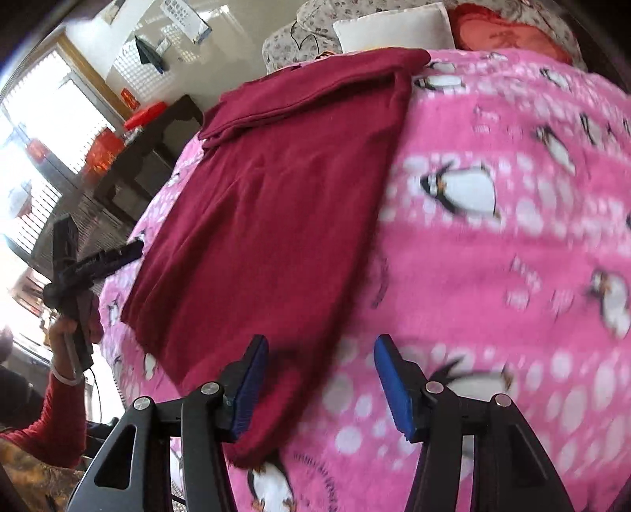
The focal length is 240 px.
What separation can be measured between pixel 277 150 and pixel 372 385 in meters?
0.268

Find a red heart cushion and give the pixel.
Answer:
(508, 35)

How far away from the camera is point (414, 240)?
138mm

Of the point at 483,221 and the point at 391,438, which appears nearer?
the point at 391,438

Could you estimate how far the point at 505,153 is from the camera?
0.118 metres

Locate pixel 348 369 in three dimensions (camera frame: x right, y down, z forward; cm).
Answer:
(1.7, 5.0, 12.6)

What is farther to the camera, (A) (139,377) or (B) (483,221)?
(A) (139,377)

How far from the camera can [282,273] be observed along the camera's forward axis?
0.555 feet

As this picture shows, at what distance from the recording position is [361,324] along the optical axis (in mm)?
134

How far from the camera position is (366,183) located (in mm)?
162

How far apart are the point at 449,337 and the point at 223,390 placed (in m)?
0.105

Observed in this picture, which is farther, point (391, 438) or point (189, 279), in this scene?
point (189, 279)

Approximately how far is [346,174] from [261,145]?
177mm

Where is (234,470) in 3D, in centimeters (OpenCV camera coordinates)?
(-5.7, 13.1, 12.2)

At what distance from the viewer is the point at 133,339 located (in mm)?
247

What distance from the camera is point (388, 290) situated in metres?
0.134

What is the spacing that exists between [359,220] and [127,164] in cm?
170.4

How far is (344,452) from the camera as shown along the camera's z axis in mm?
105
